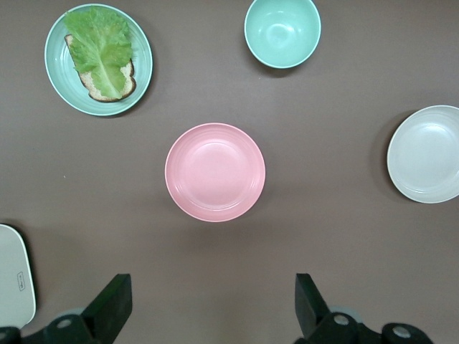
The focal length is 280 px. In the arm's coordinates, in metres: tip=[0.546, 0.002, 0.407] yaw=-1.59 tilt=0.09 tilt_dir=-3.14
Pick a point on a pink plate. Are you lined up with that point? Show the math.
Pink plate: pixel (214, 163)
Where the gripper would land: (226, 169)
Error right in the picture ≈ -0.024 m
Error up in the picture ≈ 0.015 m
Picture right, in the arm's axes = (cos(yaw), sin(yaw)) = (cos(-1.59), sin(-1.59)) = (-0.019, -1.000)
Picture up, in the arm's axes = (-sin(yaw), cos(yaw)) = (1.000, -0.019)
Move = error right × picture right + error up × picture up = -0.024 × (-0.019, -1.000) + 0.015 × (1.000, -0.019) = (0.015, 0.024) m
Target = tip + move = (0.546, 0.002) + (0.015, 0.024) = (0.561, 0.026) m
Distance to move = √(0.015² + 0.024²) = 0.028 m
Lined up (within 0.02 m)? 0.028 ≥ 0.02, so no
